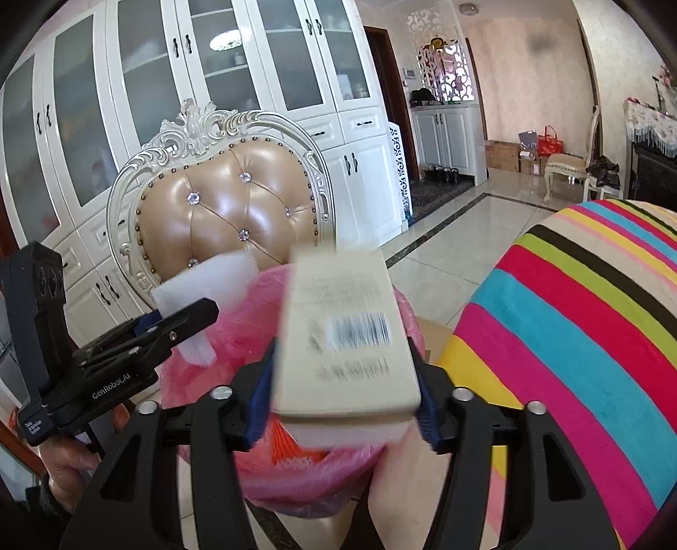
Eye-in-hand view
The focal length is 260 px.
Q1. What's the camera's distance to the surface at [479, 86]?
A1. 271.9 centimetres

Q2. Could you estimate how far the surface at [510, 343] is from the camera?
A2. 18.8 centimetres

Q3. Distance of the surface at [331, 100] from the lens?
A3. 128.5 centimetres

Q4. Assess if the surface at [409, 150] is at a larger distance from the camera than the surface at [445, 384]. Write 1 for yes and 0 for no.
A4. 1

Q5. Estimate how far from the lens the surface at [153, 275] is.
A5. 42.2 centimetres

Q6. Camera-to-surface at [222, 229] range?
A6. 49.1 centimetres

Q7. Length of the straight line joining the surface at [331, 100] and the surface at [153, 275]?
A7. 139.5 centimetres

